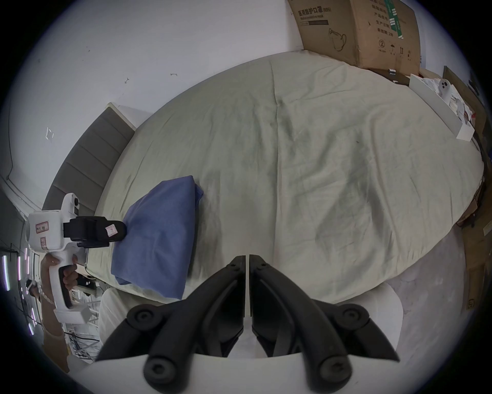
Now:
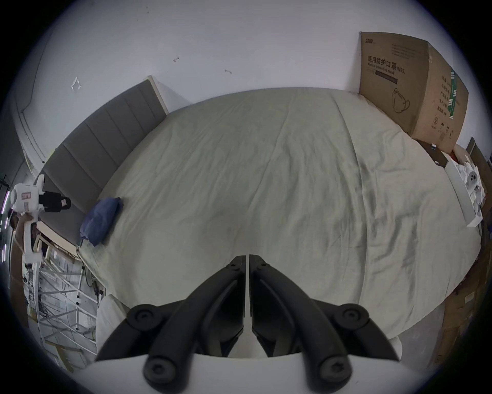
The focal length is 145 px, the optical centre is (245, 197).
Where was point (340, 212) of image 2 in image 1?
[249, 148]
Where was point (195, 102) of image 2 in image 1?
[155, 111]
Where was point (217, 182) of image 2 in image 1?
[160, 165]
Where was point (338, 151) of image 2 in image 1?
[258, 101]
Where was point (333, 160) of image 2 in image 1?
[251, 109]
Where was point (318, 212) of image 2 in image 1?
[227, 156]
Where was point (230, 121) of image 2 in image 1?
[176, 116]
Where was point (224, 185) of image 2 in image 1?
[164, 165]
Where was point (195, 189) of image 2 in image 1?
[147, 178]
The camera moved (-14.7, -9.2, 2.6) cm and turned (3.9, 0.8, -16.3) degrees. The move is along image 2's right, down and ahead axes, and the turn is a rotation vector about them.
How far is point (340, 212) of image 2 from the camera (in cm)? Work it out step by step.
Match in image 1: (249, 148)
Lens distortion: too large to triangulate
Estimated depth ~ 22.7 cm
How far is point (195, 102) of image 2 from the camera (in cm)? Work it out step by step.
Match in image 1: (155, 111)
Lens distortion: too large to triangulate
Estimated depth ~ 92.3 cm
